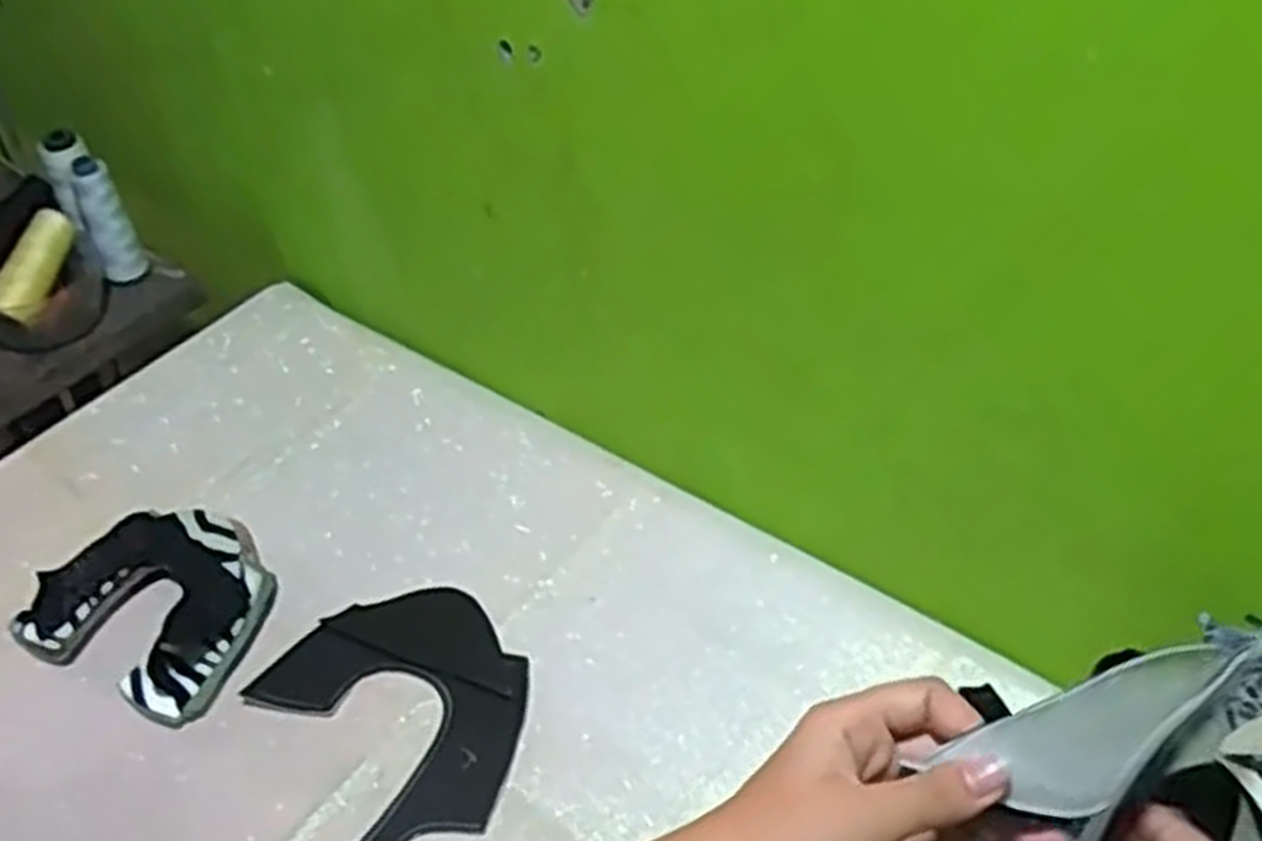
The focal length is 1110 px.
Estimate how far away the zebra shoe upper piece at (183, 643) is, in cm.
78.3
